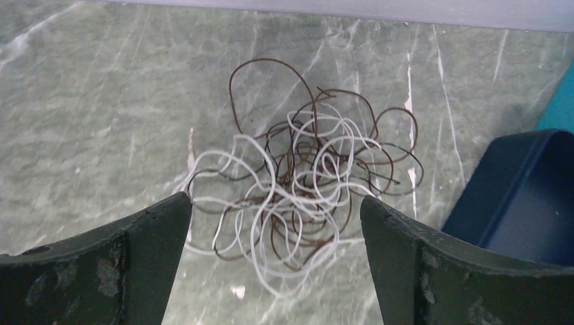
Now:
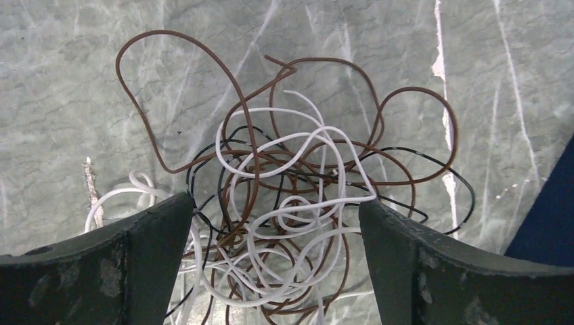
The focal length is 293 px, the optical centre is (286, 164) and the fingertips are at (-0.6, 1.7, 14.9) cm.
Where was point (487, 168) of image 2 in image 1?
[434, 168]
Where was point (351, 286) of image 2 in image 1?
[347, 235]
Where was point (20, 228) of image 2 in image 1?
[138, 168]
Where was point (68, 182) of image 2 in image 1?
[176, 142]
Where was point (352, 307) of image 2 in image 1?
[347, 249]
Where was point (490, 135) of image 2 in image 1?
[436, 148]
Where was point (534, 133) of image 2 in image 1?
[461, 151]
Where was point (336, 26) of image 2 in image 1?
[351, 72]
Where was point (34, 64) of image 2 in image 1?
[170, 67]
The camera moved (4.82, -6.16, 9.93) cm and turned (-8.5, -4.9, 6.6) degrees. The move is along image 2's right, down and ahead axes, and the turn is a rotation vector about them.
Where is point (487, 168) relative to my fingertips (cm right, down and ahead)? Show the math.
Match in image 1: (434, 168)
Lens distortion: small
Without the rotation = (434, 168) rotated by (8.5, 4.9, -6.6) degrees = (466, 104)
Disparity in y = 104 − 168 = -64 px
Pixels from centre = 104 − 164 = -60 px
Depth = (focal length × move down − pixels from centre × move ahead) / disparity = (293 × (-6.16) − (-60) × 9.93) / (-64) = (-1804.88 − (-595.8)) / (-64) = -1209.08 / (-64) = 18.9 cm
Right of the camera ≈ 13.2 cm
Down from the camera ≈ 0.3 cm
Offset = (right, down, depth) − fingertips = (13.2, 0.3, 18.9) − (-0.6, 1.7, 14.9) = (13.8, -1.4, 4.0) cm
Between the fingers? no
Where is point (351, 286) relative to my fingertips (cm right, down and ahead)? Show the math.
Match in image 1: (347, 235)
Lens distortion: small
Without the rotation = (347, 235) rotated by (8.5, 4.9, -6.6) degrees = (377, 183)
Disparity in y = 183 − 286 = -103 px
Pixels from centre = 183 − 164 = 19 px
Depth = (focal length × move down − pixels from centre × move ahead) / disparity = (293 × (-6.16) − 19 × 9.93) / (-103) = (-1804.88 − 188.67) / (-103) = -1993.55 / (-103) = 19.4 cm
Right of the camera = (x − centre x) × depth / focal length = (351 − 286) × 19.4 / 293 = 4.3 cm
Down from the camera = (y − centre y) × depth / focal length = (286 − 164) × 19.4 / 293 = 8.1 cm
Offset = (right, down, depth) − fingertips = (4.3, 8.1, 19.4) − (-0.6, 1.7, 14.9) = (4.9, 6.4, 4.5) cm
Between the fingers? no
